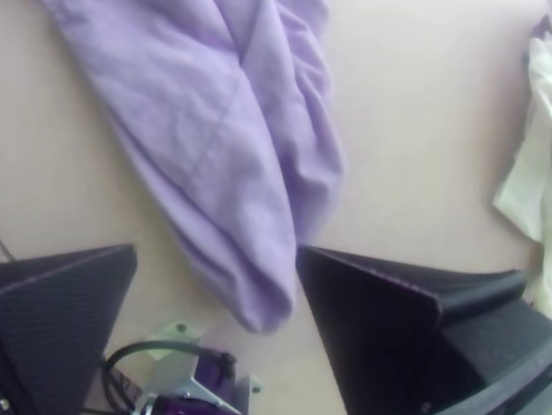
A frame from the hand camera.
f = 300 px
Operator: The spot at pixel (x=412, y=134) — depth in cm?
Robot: 21.3 centimetres.
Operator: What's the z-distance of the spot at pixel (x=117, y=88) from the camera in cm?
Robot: 15.4 centimetres.
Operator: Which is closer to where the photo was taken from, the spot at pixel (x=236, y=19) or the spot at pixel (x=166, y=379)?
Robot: The spot at pixel (x=236, y=19).
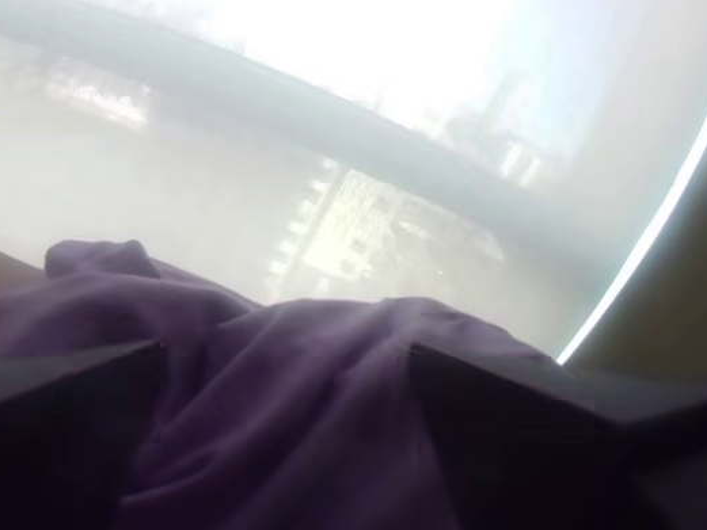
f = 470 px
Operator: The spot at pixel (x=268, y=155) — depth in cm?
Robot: 44.7 centimetres.
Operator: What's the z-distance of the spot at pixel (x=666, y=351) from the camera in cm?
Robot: 68.0 centimetres.
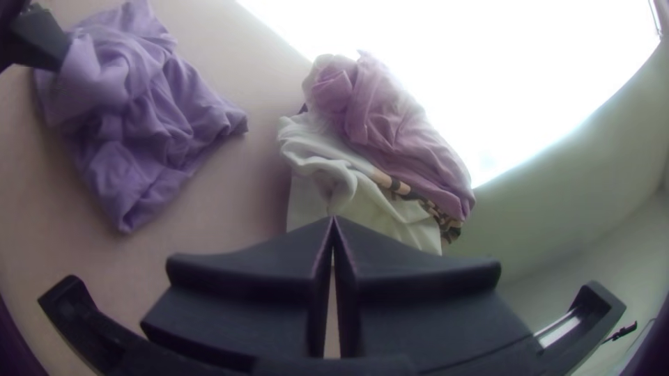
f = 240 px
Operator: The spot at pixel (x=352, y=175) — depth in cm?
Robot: 23.4 centimetres.
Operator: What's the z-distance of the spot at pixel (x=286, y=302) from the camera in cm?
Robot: 3.7 centimetres.
